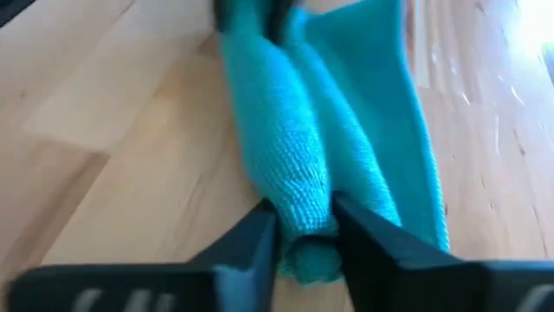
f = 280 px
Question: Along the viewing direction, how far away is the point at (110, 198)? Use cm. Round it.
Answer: approximately 10 centimeters

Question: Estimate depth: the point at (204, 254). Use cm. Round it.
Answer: approximately 6 centimeters

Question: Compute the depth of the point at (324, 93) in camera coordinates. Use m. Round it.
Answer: approximately 0.13 meters

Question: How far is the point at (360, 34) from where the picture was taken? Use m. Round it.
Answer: approximately 0.15 meters

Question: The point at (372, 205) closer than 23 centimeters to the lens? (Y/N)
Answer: Y

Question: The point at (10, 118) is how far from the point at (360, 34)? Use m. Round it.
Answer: approximately 0.16 meters

